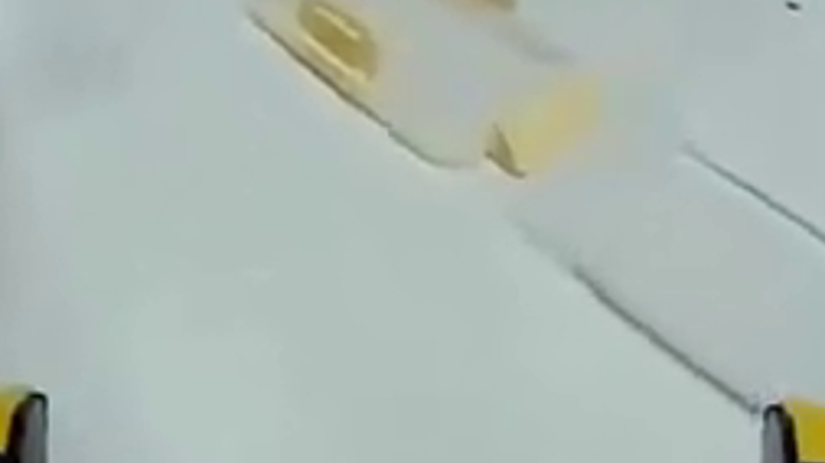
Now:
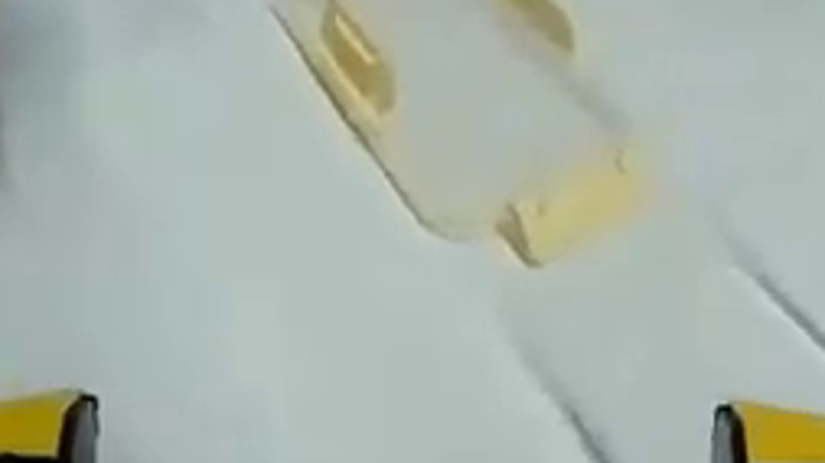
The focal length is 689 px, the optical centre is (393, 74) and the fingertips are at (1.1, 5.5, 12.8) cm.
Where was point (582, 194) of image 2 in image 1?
[547, 118]
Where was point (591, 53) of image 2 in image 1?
[530, 10]
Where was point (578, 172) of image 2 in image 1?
[541, 103]
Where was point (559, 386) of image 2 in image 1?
[564, 256]
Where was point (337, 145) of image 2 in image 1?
[331, 111]
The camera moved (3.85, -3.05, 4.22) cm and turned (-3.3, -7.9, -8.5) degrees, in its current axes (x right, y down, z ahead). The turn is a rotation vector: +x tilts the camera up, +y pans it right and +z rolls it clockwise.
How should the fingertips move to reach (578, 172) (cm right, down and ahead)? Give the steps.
In image 1: (541, 103)
Lens distortion: small
With the camera's turn undone = (541, 103) rotated by (3.3, 7.9, 8.5) degrees = (640, 93)
Shift in y = 93 - 172 = -79 px
Pixels from centre = 93 - 74 = 19 px
Depth = (focal length * move down - pixels from centre * move ahead) / shift = (689 * (-3.05) - 19 * 4.22) / (-79) = (-2101.45 - 80.18) / (-79) = -2181.63 / (-79) = 27.6 cm
Right of the camera ~ 7.7 cm
Down from the camera ~ 4.1 cm
From the fingertips = (right, down, depth) - fingertips = (7.7, 4.1, 27.6) - (1.1, 5.5, 12.8) = (6.6, -1.4, 14.8) cm
Would the fingertips close on that exact spot? no
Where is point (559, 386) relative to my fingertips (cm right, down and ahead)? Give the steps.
In image 1: (564, 256)
Lens distortion: too large to triangulate
Estimated depth ~ 20.0 cm
Right of the camera ~ 5.3 cm
Down from the camera ~ 10.0 cm
From the fingertips = (right, down, depth) - fingertips = (5.3, 10.0, 20.0) - (1.1, 5.5, 12.8) = (4.2, 4.5, 7.2) cm
Would the fingertips close on that exact spot? no
